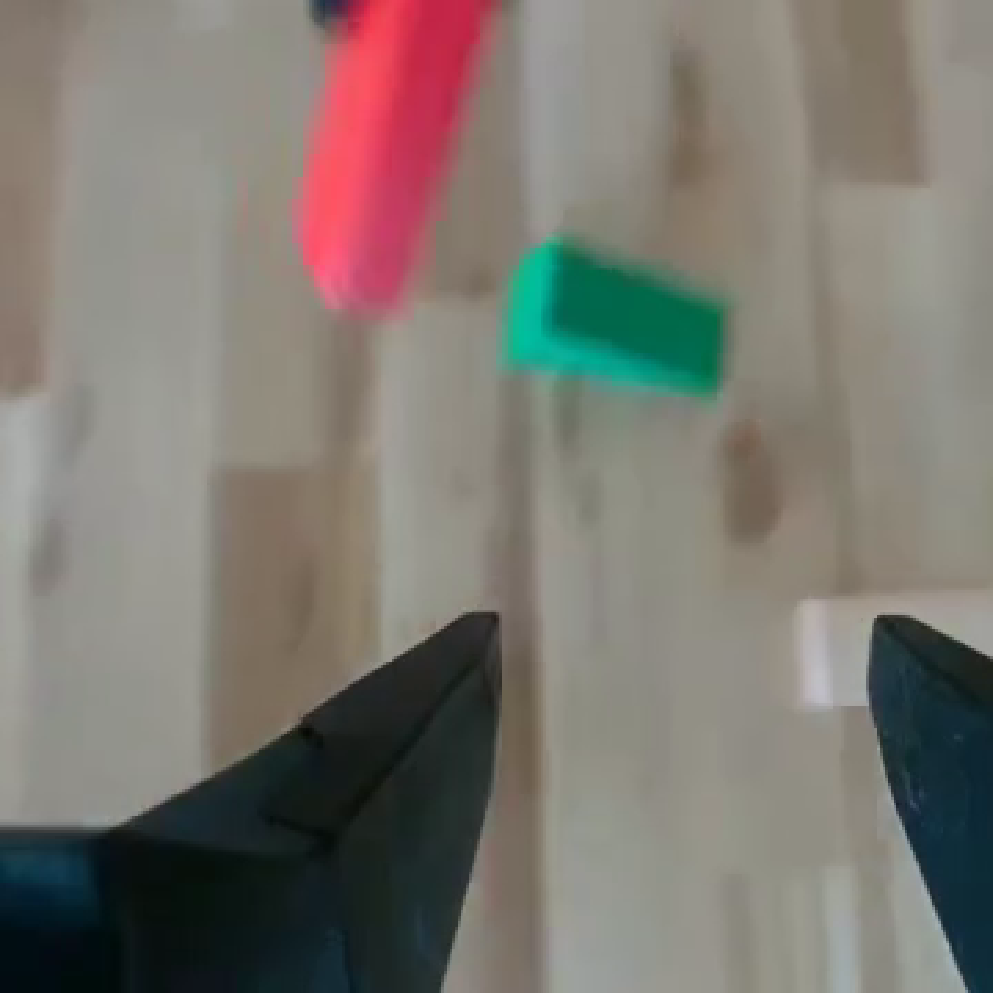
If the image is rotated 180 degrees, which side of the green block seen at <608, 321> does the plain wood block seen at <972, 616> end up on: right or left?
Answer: left
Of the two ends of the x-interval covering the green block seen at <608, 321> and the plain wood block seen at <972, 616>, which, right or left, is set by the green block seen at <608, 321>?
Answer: left
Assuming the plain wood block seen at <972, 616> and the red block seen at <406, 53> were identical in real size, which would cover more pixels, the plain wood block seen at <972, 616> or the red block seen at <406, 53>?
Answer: the red block
